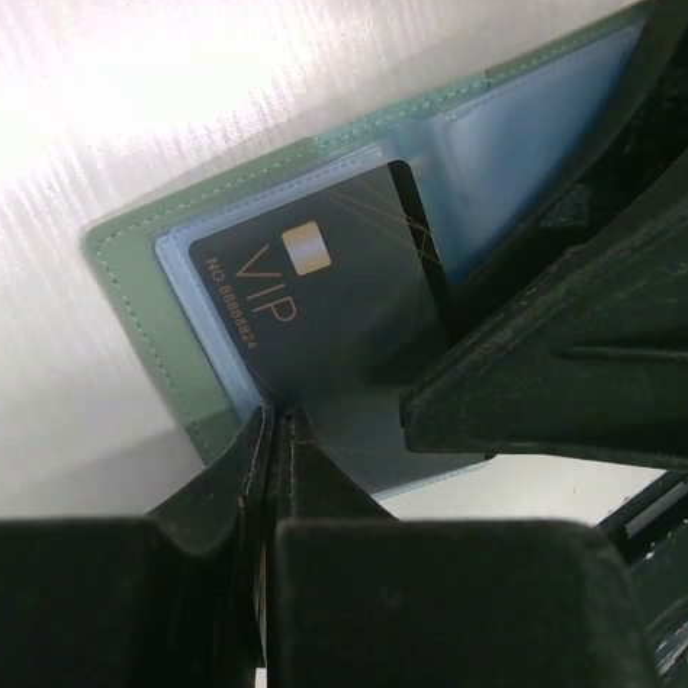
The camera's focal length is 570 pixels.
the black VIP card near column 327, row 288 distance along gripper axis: 2 cm.
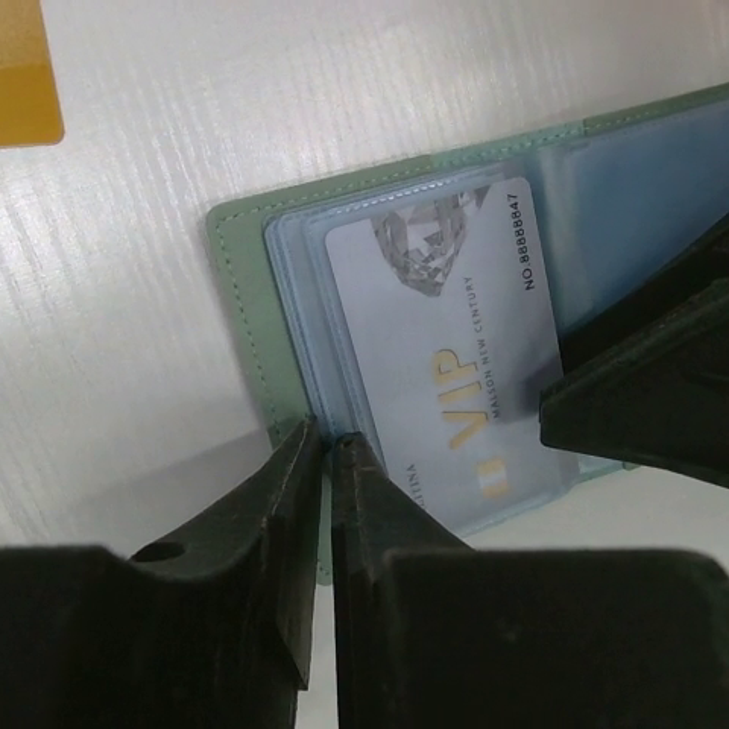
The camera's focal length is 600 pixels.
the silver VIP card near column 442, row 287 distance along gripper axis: 3 cm.
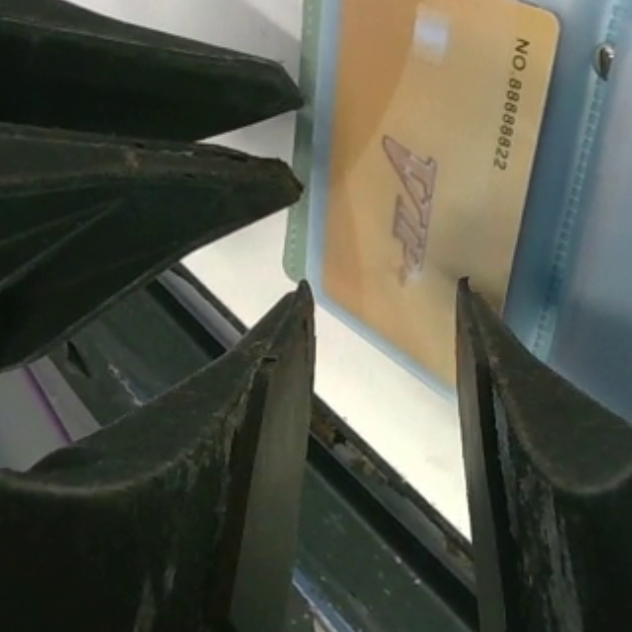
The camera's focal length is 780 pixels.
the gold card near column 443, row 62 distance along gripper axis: 4 cm.
